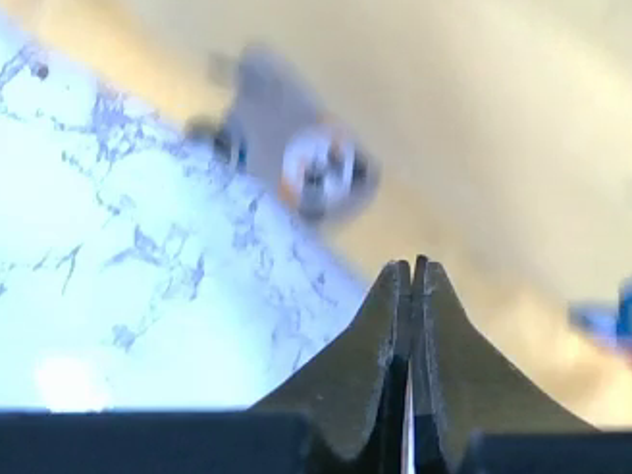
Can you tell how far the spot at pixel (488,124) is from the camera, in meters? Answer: 0.184 meters.
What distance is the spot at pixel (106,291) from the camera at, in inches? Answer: 9.8 inches.
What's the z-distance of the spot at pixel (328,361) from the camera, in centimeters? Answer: 9.8 centimeters.
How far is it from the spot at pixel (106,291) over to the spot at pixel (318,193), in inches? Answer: 2.9 inches.
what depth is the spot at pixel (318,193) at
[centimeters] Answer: 23.2 centimeters.
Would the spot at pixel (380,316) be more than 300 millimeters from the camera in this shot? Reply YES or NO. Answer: NO.
